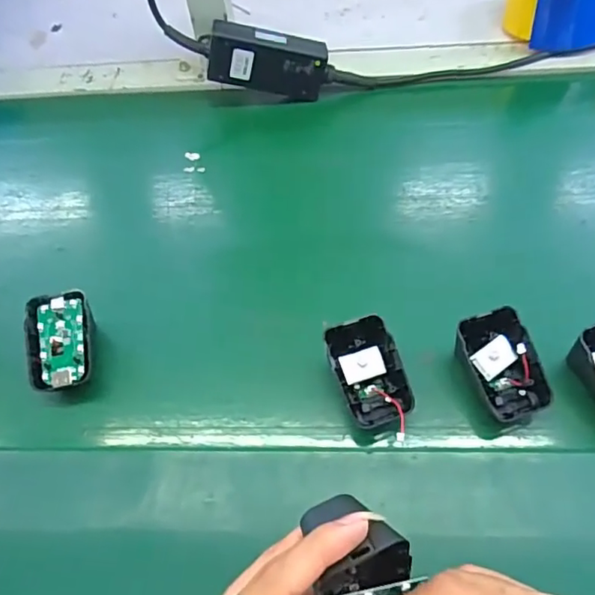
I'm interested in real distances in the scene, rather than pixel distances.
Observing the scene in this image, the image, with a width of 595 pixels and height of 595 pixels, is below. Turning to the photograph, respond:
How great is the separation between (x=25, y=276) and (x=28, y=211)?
0.07m

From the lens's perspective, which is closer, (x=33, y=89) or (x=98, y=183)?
(x=98, y=183)

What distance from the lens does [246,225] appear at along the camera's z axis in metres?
0.57

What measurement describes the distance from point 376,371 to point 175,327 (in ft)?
0.78

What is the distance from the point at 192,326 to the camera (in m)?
0.54

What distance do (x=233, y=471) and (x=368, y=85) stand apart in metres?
0.41

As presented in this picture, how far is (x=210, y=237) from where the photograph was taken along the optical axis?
558 mm

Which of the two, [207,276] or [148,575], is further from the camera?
[207,276]

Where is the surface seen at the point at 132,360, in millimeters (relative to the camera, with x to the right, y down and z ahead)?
(-149, 57, 485)

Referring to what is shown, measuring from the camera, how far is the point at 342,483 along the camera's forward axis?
1.088ft

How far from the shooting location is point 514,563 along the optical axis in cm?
30.2

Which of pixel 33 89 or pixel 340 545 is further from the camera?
pixel 33 89

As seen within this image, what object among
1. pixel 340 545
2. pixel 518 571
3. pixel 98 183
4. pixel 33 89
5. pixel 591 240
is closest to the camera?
pixel 340 545

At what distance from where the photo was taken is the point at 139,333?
0.50m

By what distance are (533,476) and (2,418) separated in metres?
0.37

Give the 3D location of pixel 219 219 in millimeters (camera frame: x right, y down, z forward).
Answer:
(-82, -82, 564)

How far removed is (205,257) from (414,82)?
0.927 feet

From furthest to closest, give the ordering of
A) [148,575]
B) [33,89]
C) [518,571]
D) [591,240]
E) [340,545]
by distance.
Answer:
[33,89], [591,240], [148,575], [518,571], [340,545]

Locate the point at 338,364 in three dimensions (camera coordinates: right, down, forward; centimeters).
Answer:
(2.7, 4.4, 35.8)

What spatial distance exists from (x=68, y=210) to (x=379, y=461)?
0.36 meters

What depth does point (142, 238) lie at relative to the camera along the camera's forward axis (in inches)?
20.39

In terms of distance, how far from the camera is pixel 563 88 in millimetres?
582

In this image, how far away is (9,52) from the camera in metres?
0.66
